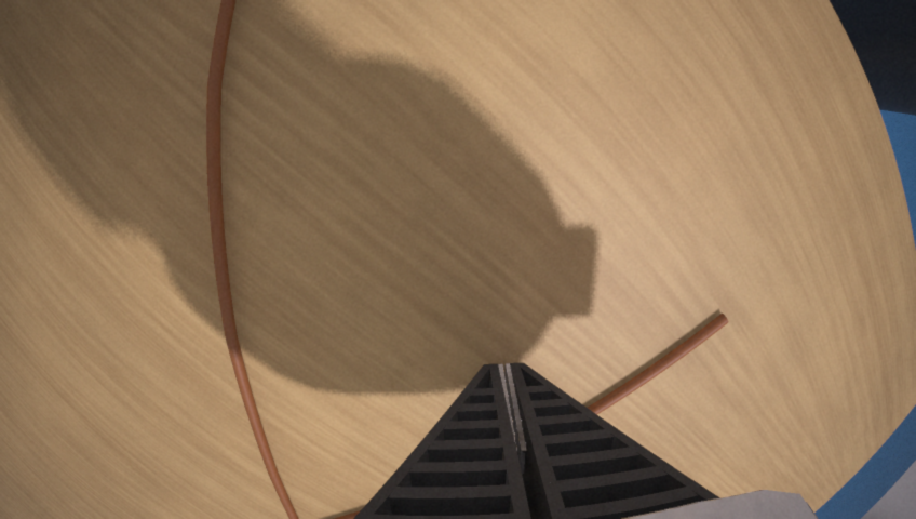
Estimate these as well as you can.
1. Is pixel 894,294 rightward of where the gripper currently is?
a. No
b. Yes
b
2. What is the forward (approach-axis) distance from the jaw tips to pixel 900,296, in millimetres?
5 millimetres
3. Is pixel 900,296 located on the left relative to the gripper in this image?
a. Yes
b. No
b
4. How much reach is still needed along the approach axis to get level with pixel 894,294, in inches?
0.2 inches
